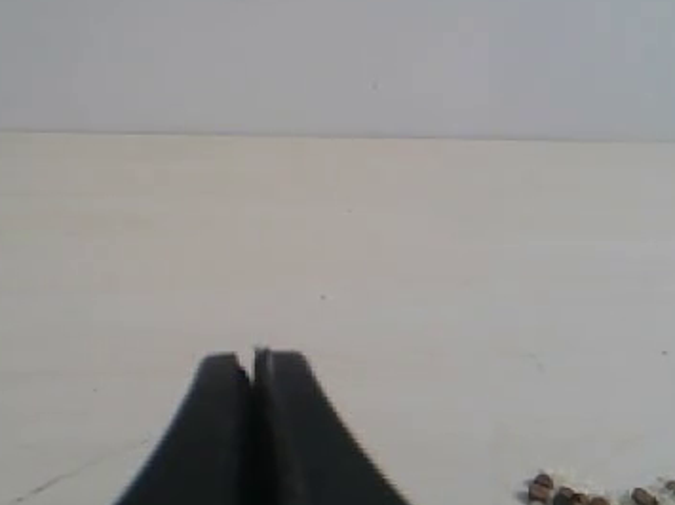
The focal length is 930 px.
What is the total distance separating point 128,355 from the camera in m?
0.460

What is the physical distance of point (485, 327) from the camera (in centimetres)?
53.2

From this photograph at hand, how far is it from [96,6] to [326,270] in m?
0.248

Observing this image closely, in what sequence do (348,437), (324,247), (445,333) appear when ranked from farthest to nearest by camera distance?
1. (324,247)
2. (445,333)
3. (348,437)

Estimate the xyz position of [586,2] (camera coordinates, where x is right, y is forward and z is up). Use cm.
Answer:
(18.5, 71.2, 18.7)

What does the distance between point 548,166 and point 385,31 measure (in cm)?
16.6

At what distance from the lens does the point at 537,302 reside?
0.562 meters

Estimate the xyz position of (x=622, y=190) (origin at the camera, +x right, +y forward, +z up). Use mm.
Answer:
(208, 717, 47)

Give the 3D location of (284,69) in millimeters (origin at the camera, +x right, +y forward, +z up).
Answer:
(-39, 685, 136)

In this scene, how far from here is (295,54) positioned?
680mm

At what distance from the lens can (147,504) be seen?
0.082 m

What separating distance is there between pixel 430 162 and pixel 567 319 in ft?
0.669

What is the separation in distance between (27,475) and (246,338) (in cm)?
13.9

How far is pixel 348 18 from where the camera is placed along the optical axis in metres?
0.673

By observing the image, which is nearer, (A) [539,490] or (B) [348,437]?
(B) [348,437]

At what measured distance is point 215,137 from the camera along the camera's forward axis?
0.702 meters

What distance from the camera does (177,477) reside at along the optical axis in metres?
0.087

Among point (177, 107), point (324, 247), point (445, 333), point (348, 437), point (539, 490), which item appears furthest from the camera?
point (177, 107)

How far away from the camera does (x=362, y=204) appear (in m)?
0.640

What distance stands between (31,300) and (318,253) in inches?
6.91

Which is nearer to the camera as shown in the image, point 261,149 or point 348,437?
point 348,437

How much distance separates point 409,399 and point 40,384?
176 millimetres

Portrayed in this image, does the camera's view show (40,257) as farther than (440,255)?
No
